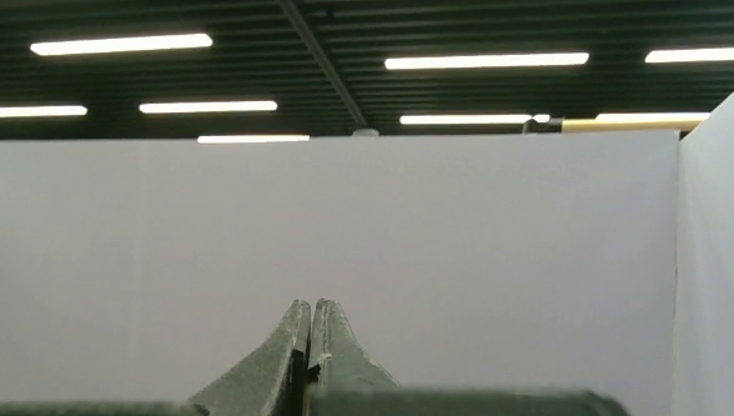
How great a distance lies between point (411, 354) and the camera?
0.753 m

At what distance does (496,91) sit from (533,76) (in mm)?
302

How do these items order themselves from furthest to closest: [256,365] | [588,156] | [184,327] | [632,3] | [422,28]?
[422,28], [632,3], [184,327], [588,156], [256,365]

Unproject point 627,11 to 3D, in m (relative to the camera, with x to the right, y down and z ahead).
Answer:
(1.285, -0.965, 2.806)

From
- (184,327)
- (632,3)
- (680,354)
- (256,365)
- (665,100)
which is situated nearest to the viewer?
(256,365)

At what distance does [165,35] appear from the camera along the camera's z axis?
10.281 feet

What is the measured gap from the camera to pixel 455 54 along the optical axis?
3.285 meters

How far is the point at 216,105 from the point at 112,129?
110.6cm

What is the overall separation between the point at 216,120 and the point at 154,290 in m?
3.721

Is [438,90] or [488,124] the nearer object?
[438,90]

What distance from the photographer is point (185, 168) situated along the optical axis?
2.855 ft

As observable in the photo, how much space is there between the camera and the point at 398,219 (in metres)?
0.789

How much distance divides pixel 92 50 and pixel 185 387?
304.2cm

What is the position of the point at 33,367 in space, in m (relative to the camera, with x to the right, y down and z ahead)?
(-0.569, 0.272, 0.871)

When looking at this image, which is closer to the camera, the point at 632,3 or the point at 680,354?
the point at 680,354

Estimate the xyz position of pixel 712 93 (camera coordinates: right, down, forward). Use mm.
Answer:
(2227, -735, 3647)

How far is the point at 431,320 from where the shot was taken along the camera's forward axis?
2.480 feet

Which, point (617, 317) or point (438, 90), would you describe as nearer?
point (617, 317)

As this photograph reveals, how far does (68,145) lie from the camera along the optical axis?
36.17 inches

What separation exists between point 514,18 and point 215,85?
205.4 cm

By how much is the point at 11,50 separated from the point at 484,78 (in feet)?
9.977

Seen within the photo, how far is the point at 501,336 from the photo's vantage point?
0.733 metres

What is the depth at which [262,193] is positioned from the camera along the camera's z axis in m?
0.838
